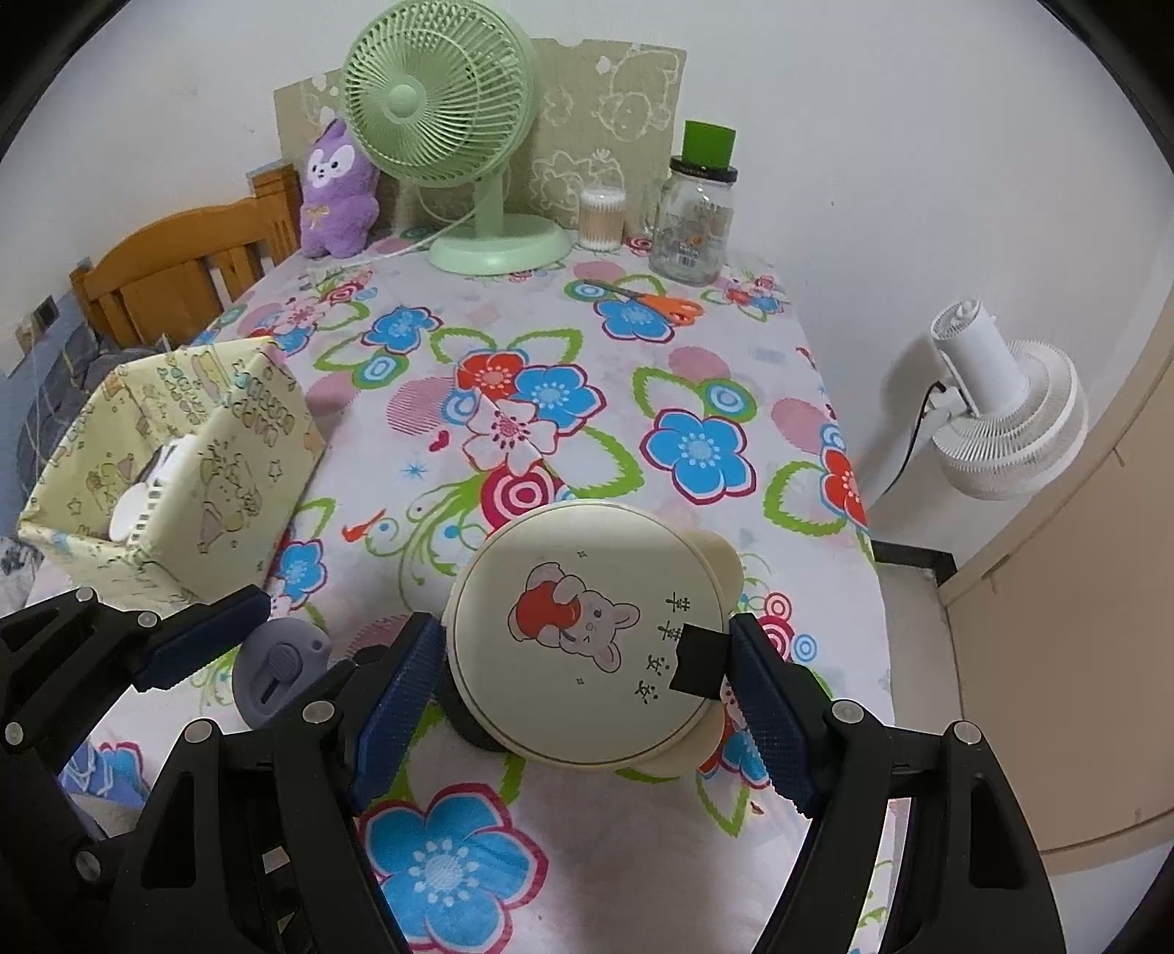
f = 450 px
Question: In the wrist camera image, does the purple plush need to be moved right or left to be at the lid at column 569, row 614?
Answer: Right

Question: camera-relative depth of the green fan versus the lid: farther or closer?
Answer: Farther

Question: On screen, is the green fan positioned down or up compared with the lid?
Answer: Up

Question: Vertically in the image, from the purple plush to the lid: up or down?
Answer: Down

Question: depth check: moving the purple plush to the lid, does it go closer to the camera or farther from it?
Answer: Closer

